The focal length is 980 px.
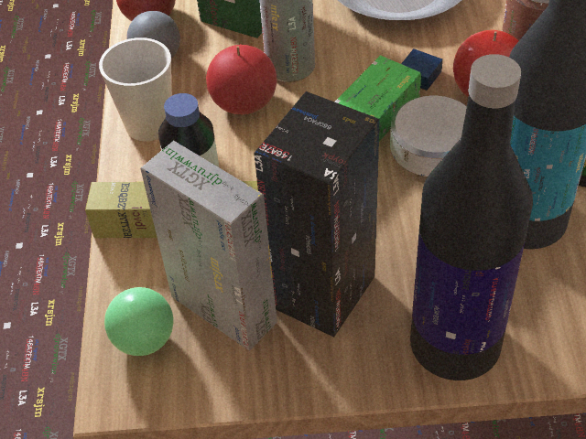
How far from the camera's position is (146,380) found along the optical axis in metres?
0.81

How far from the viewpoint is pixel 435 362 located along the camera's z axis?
0.79 metres

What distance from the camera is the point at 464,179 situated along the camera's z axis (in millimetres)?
642

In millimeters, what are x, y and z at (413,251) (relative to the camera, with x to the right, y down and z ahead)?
(109, 29, 886)

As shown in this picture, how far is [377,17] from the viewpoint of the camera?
106.4 centimetres

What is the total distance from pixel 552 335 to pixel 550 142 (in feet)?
0.54

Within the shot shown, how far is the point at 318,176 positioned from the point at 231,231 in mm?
75

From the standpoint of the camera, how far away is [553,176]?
2.647 feet

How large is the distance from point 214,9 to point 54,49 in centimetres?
127.4

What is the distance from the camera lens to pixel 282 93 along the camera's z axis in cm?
102.7

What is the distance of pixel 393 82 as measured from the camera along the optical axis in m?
0.98

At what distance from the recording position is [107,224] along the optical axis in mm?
897

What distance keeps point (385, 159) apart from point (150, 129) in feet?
0.77

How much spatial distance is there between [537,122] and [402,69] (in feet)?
0.82

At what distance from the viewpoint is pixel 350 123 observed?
28.26 inches

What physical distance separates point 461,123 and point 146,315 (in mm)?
359

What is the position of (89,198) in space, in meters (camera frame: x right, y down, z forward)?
(-0.184, -0.019, 0.890)

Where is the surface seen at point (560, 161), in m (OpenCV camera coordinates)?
(0.217, -0.047, 0.794)
